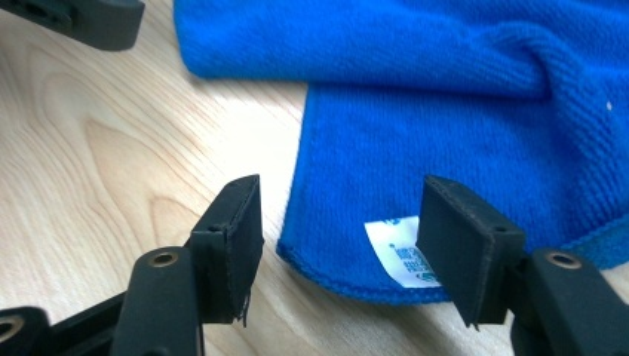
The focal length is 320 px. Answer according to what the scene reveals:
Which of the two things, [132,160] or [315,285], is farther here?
[132,160]

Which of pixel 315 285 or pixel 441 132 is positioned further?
pixel 441 132

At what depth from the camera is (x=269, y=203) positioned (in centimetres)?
12.5

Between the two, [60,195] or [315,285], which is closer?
[315,285]

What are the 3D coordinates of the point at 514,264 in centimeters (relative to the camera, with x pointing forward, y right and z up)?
(6.6, 4.1, -1.8)

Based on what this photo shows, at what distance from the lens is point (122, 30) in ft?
0.38

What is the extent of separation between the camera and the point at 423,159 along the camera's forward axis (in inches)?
4.60

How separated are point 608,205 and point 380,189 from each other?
0.07m

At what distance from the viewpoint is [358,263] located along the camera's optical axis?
9.3 centimetres

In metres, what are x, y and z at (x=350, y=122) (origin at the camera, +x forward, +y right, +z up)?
(0.138, 0.016, 0.024)

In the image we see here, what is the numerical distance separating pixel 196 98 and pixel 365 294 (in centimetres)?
11.7

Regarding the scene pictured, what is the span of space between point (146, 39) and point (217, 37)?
5.2 centimetres

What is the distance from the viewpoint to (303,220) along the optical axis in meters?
0.11

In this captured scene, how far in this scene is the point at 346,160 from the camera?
12.3 centimetres

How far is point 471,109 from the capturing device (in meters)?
0.14

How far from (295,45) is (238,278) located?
0.11 metres

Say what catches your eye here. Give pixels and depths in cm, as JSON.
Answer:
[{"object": "small white label", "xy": [401, 251], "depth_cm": 9.3}]

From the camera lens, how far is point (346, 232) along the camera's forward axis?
9.8 cm
